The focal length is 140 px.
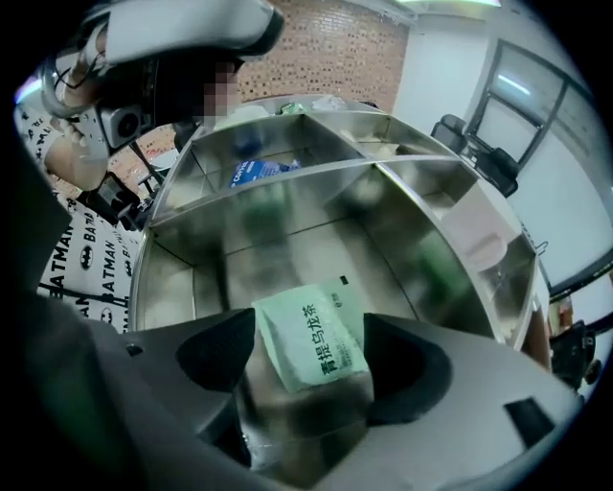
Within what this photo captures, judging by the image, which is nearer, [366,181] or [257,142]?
[366,181]

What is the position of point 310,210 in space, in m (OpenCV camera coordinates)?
(0.003, -0.034, 0.151)

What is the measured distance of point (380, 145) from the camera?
0.994 feet

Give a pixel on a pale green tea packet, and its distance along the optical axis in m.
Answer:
[311,331], 0.110 m

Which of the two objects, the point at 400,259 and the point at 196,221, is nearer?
the point at 196,221

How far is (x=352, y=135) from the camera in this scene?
0.969 ft

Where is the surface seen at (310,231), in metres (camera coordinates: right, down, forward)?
(0.003, -0.013, 0.175)

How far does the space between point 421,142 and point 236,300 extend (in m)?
0.428

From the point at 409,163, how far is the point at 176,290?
1.047 ft

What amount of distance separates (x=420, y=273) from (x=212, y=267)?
0.729 ft

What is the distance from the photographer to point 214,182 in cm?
24.0

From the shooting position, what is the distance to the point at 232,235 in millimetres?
139

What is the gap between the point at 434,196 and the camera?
0.218m

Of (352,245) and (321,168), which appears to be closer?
(321,168)

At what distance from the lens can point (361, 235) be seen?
0.171m

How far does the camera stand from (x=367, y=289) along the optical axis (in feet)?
0.461

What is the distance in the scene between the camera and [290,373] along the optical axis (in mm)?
94

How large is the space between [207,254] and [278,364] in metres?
0.136
